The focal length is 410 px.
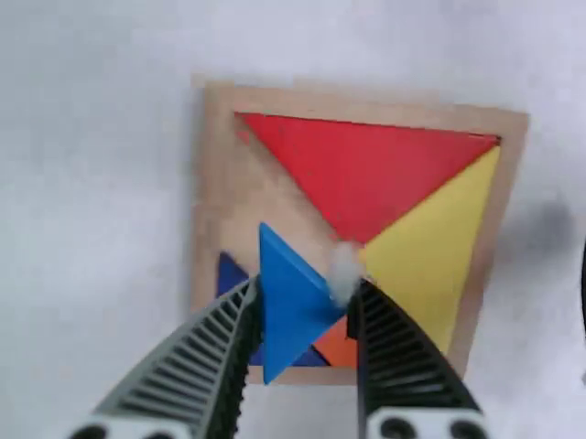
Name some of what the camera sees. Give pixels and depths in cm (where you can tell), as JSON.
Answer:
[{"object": "square wooden tray", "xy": [214, 183], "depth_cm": 16.0}, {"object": "small blue triangle", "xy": [288, 302]}, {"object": "yellow triangle", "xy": [439, 247], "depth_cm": 16.9}, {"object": "red triangle", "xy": [357, 169], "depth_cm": 15.8}]

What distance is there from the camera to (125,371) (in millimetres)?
181

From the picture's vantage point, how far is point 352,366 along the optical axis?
0.181 m

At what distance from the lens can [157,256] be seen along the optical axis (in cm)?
16.8

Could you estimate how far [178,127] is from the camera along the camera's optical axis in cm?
15.6

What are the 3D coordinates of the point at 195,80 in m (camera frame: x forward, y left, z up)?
(0.152, 0.036, 0.051)

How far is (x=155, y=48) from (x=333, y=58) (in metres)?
0.065

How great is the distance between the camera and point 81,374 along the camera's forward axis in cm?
17.9

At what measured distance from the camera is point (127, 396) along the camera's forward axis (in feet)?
0.264

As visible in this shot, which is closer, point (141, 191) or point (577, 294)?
point (141, 191)

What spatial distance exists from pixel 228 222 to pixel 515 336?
140mm

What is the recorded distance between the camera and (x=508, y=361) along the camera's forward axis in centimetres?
19.3

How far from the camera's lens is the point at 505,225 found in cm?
17.6

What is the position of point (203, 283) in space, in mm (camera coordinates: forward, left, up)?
(170, 37, -27)

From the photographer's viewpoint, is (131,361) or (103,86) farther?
(131,361)

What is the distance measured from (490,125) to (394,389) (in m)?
0.115

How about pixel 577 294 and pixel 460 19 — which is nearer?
pixel 460 19

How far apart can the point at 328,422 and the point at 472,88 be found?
0.518 ft
